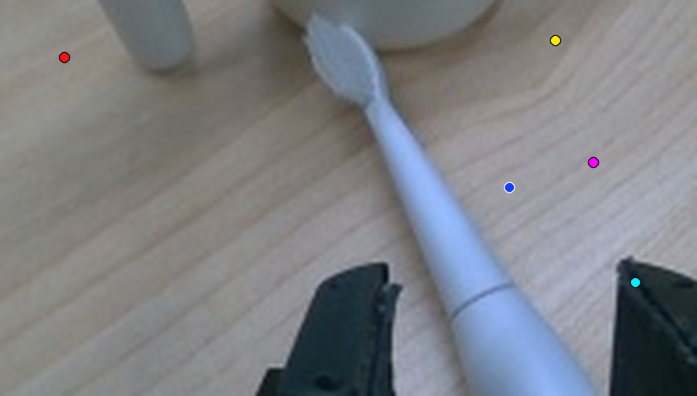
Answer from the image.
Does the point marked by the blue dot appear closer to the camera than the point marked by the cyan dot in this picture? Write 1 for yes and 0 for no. 0
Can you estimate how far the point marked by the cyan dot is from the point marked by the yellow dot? 12.9 cm
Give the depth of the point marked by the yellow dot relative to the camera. 20.6 cm
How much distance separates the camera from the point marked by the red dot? 21.3 cm
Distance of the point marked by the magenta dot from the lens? 18.7 cm
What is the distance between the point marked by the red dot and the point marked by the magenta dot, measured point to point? 14.0 cm
